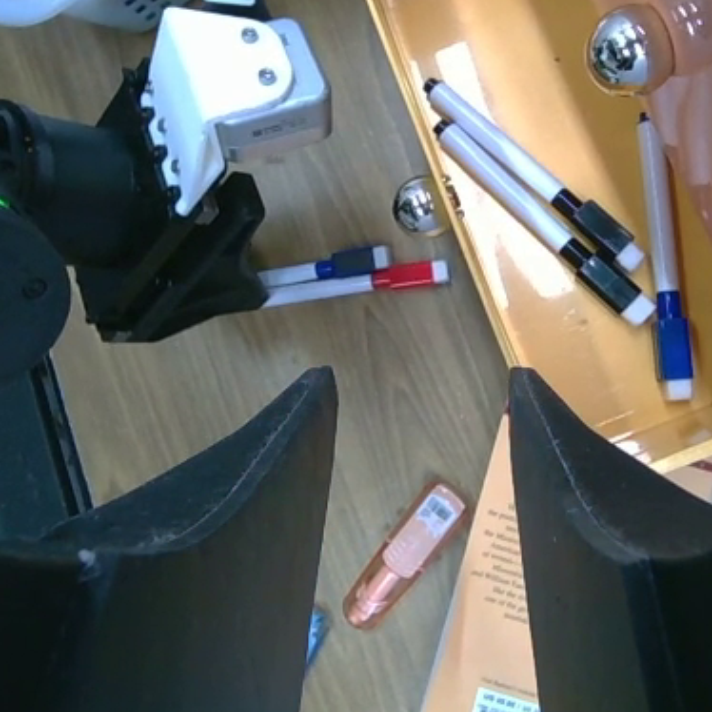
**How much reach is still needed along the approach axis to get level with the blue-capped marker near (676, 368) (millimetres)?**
Approximately 71 mm

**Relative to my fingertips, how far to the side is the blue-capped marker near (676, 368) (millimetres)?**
Right: 89 mm

